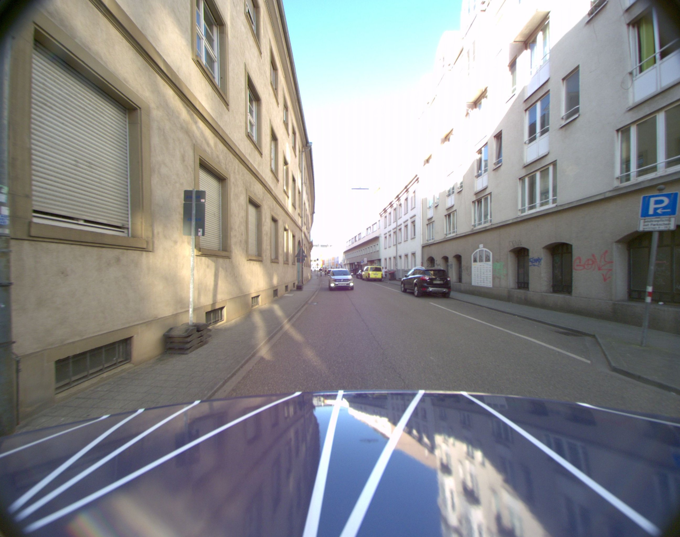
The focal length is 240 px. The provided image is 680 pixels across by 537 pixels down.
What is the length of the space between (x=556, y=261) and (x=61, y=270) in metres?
12.4

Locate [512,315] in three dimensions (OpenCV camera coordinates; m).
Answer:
(6.06, 1.56, 8.45)

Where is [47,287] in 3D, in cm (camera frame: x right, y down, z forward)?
(-318, 18, 259)

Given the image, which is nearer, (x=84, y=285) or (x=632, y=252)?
(x=84, y=285)

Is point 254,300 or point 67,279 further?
point 254,300

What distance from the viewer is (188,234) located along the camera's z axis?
4386mm

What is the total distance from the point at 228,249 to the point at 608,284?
10.6m

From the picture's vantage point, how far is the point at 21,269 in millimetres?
2379

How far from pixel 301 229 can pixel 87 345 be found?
18.0m

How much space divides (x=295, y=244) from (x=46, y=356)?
1595 cm

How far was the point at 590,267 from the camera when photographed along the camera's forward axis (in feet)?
23.2

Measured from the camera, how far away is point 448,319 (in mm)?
7788

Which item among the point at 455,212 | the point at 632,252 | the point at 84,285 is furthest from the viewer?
the point at 455,212

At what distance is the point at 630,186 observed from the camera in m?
6.13

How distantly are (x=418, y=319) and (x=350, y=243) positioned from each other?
184 ft

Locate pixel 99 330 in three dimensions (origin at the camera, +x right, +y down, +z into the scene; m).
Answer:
(-3.19, 0.78, 3.15)

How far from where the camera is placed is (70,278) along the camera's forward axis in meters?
2.82

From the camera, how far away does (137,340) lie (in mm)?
3718

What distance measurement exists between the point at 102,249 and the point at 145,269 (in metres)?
0.74

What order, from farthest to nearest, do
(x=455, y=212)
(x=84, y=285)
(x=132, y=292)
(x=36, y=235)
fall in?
1. (x=455, y=212)
2. (x=132, y=292)
3. (x=84, y=285)
4. (x=36, y=235)

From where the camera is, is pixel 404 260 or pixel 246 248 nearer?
pixel 246 248

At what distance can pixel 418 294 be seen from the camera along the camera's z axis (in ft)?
42.1

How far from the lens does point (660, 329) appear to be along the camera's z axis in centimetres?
550
